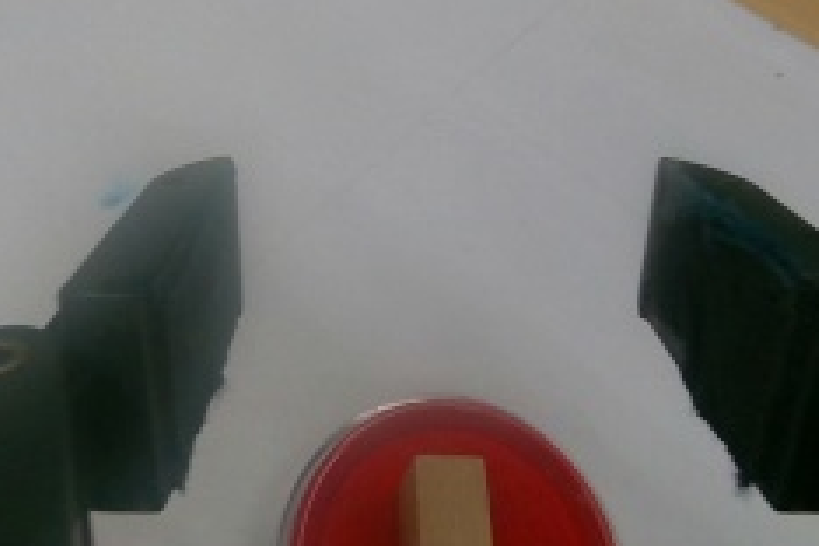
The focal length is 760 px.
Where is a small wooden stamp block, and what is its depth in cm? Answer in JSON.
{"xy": [449, 530], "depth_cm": 14.9}
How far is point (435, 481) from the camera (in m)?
0.155
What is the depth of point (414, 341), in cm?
21.5
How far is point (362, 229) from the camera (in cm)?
23.5
